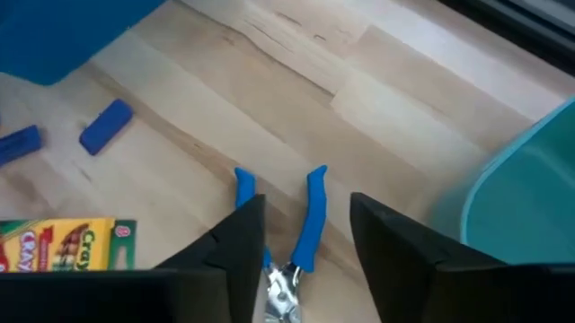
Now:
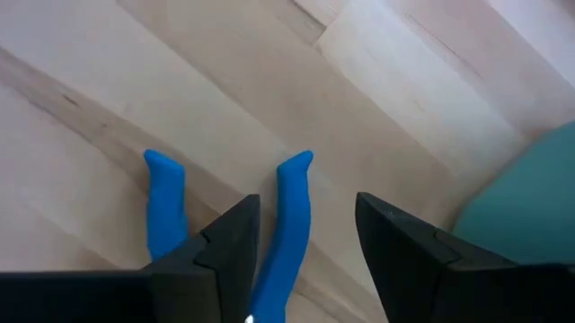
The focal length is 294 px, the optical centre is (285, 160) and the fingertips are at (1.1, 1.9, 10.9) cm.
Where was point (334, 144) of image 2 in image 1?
[344, 161]
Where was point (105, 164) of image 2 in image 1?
[213, 179]
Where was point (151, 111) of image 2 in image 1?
[237, 148]
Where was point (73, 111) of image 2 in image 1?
[198, 151]
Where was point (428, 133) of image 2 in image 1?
[409, 153]
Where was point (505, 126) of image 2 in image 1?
[467, 144]
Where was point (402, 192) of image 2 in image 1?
[392, 191]
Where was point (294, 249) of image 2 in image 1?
[314, 229]
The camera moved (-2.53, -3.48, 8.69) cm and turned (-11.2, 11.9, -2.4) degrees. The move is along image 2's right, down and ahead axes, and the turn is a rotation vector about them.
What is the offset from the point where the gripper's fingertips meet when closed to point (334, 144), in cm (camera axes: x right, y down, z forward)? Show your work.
Match in image 1: (344, 161)
Lens distortion: small
Corrected for the turn = (344, 161) rotated by (11.2, -11.9, 2.4) degrees = (284, 104)
Parallax in x = 284 − 334 = -50 px
Pixels from centre = 284 − 285 = -1 px
Depth = (focal length × move right − pixels from centre × move ahead) ÷ parallax = (294 × (-2.53) − (-1) × 8.69) ÷ (-50) = (-743.82 − (-8.69)) ÷ (-50) = -735.13 ÷ (-50) = 14.7 cm
Right of the camera = (x − centre x) × depth ÷ focal length = (334 − 285) × 14.7 ÷ 294 = 2.4 cm
Down from the camera = (y − centre y) × depth ÷ focal length = (144 − 160) × 14.7 ÷ 294 = -0.8 cm
From the fingertips = (right, down, depth) − fingertips = (2.4, -0.8, 14.7) − (1.1, 1.9, 10.9) = (1.3, -2.7, 3.8) cm
Would closing now pinch that exact spot? no
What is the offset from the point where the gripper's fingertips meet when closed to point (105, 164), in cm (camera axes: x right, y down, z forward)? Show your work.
Match in image 1: (213, 179)
Lens distortion: small
Corrected for the turn = (213, 179) rotated by (11.2, -11.9, 2.4) degrees = (143, 116)
Parallax in y = 116 − 164 = -48 px
Pixels from centre = 116 − 160 = -44 px
Depth = (focal length × move down − pixels from centre × move ahead) ÷ parallax = (294 × (-3.48) − (-44) × 8.69) ÷ (-48) = (-1023.12 − (-382.36)) ÷ (-48) = -640.76 ÷ (-48) = 13.3 cm
Right of the camera = (x − centre x) × depth ÷ focal length = (105 − 285) × 13.3 ÷ 294 = -8.1 cm
Down from the camera = (y − centre y) × depth ÷ focal length = (164 − 160) × 13.3 ÷ 294 = 0.2 cm
From the fingertips = (right, down, depth) − fingertips = (-8.1, 0.2, 13.3) − (1.1, 1.9, 10.9) = (-9.2, -1.7, 2.4) cm
Would closing now pinch that exact spot? no
